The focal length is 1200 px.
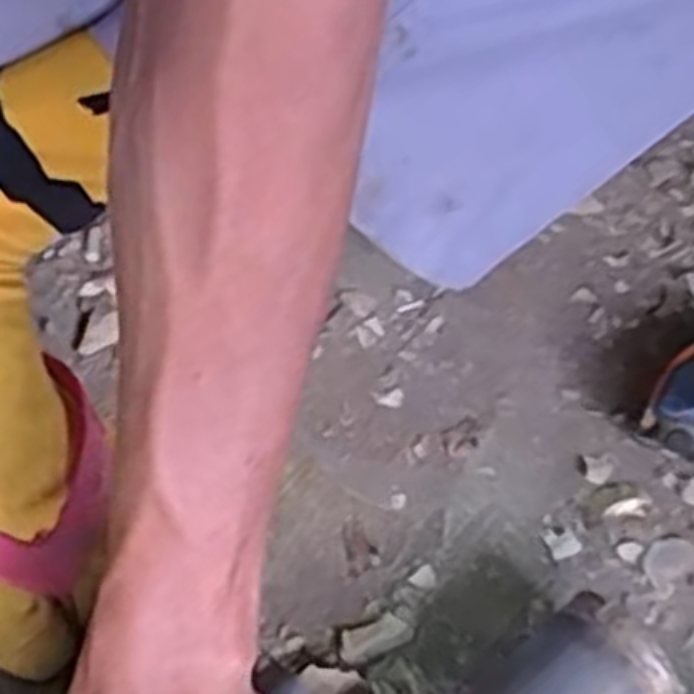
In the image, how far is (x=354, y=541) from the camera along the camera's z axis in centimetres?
46.8

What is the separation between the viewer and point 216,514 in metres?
0.33

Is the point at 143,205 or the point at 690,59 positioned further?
the point at 690,59

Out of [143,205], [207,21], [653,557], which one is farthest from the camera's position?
[653,557]

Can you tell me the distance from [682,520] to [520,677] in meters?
0.12

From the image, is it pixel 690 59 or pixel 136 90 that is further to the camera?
pixel 690 59

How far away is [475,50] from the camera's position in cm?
40.3

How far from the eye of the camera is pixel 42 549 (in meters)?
0.41

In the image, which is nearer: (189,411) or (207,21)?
(207,21)

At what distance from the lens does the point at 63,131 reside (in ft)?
1.35

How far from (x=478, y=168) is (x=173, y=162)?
169 millimetres

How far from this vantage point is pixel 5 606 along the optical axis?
1.324 ft

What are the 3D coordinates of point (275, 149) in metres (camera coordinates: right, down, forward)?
(-0.017, -0.046, 0.282)

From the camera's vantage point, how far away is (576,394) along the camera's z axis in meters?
0.50

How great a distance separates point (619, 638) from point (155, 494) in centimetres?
17.4

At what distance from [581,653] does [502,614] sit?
0.200 feet

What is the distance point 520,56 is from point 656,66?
4.5cm

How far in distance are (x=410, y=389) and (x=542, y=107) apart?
14.1 cm

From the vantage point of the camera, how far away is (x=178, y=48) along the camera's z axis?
0.897ft

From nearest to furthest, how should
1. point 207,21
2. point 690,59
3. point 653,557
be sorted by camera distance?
point 207,21 < point 690,59 < point 653,557

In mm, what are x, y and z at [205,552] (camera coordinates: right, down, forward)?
(-39, 57, 329)

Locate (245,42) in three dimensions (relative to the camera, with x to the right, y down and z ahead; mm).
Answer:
(-23, -67, 269)

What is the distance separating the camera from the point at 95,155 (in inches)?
16.34
